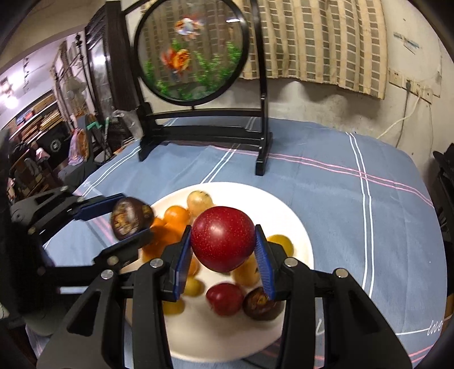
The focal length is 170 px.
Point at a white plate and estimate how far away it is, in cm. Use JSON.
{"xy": [286, 216], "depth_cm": 22.1}
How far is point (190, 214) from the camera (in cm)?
25.1
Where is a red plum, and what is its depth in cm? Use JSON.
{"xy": [222, 238], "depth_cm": 9.1}
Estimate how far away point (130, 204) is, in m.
0.14
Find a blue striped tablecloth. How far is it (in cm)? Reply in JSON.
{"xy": [354, 204], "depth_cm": 22.9}
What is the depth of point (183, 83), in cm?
34.3
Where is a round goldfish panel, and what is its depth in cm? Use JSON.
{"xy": [189, 48], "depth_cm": 27.9}
